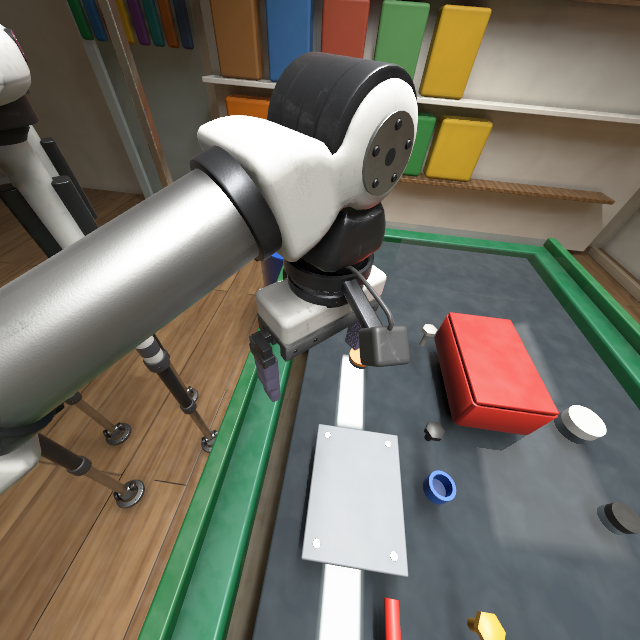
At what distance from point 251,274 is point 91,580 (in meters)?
1.738

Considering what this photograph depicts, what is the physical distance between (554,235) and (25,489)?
3.948 m

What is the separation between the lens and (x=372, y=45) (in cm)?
176.5

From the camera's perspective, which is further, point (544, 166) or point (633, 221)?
point (633, 221)

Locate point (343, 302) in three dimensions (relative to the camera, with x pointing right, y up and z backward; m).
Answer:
(0.018, 0.013, -0.204)

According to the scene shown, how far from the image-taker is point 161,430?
124.2cm

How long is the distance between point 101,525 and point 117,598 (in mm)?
244

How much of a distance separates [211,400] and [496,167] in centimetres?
271.5

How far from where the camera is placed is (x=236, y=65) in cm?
181.6

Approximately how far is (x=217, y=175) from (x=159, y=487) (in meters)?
1.377

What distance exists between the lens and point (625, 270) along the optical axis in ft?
8.133

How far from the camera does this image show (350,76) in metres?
0.113

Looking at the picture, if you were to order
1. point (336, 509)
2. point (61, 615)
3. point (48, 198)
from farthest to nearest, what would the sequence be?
point (61, 615) → point (48, 198) → point (336, 509)

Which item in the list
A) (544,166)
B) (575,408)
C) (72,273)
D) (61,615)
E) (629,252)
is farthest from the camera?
(629,252)

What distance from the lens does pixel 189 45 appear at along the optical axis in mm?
1921

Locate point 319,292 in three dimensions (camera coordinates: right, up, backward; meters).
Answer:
(0.000, 0.020, -0.194)

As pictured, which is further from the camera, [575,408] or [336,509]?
[575,408]

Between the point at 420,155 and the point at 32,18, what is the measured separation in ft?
10.440

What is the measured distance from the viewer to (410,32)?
5.283 ft

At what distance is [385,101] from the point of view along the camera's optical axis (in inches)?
4.52

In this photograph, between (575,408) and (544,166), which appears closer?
(575,408)

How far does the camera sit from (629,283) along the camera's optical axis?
2231mm

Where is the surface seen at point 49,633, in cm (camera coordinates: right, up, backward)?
(-82.7, -95.9, -81.2)
